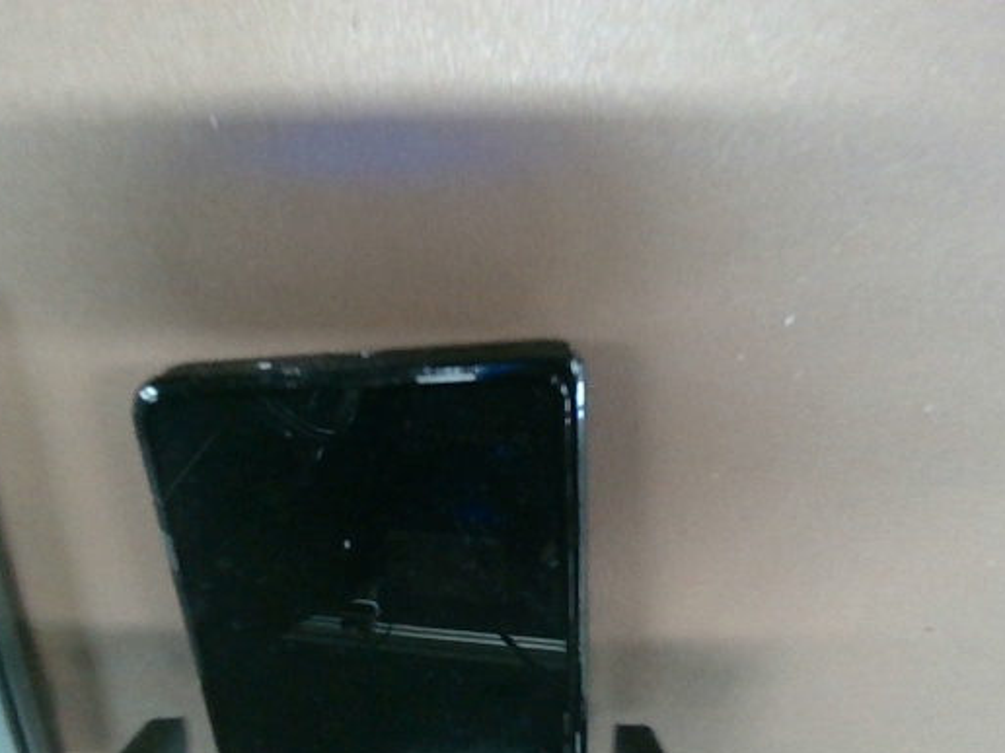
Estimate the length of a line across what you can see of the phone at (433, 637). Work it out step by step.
Actual size ≈ 6.9 cm
Edge pixels: (189, 639), (584, 637)
Size in pixels = √((584 − 189)² + (639 − 637)²) = 395 px
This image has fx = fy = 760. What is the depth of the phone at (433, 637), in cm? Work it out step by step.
Depth = focal length × actual size ÷ size in pixels = 760 × 6.9 ÷ 395 = 13.3 cm
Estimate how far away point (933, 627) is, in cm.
13.9
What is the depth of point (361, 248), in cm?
11.6
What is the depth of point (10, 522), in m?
0.139
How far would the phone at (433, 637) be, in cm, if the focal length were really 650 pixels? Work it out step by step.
Depth = focal length × actual size ÷ size in pixels = 650 × 6.9 ÷ 395 = 11.4 cm
